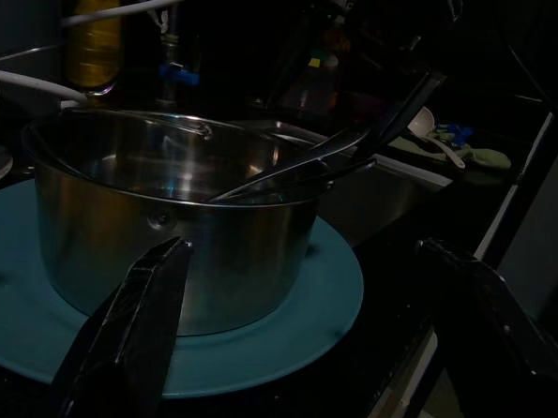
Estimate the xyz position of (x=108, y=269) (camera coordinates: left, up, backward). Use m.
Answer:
(0.071, -0.025, -0.158)

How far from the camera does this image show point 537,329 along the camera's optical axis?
0.226ft

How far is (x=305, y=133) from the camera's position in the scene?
75.6 centimetres

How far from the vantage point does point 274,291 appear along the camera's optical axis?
19.0 centimetres

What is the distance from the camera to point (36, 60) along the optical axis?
413 mm

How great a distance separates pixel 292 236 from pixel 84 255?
91 mm

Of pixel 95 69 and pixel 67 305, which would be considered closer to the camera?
pixel 67 305

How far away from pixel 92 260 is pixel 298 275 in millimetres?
115

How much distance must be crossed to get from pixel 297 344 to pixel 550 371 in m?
0.120

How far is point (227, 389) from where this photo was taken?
13.9cm

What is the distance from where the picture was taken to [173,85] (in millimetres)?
612

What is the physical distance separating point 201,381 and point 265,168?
0.492 ft

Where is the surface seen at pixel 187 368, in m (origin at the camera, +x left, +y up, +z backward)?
(0.036, -0.063, -0.149)

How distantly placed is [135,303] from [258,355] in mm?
100

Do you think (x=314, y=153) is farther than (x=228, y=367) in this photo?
Yes

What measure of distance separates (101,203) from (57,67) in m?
0.395

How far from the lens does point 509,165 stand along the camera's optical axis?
0.700m

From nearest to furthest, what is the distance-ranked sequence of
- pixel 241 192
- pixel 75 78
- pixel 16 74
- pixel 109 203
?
pixel 109 203 → pixel 241 192 → pixel 16 74 → pixel 75 78

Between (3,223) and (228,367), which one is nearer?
(228,367)

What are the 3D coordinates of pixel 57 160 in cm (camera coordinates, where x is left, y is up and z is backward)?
(9.2, 2.0, -15.6)

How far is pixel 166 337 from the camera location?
3.29 inches

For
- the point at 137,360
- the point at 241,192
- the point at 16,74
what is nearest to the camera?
the point at 137,360

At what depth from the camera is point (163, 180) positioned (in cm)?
25.7
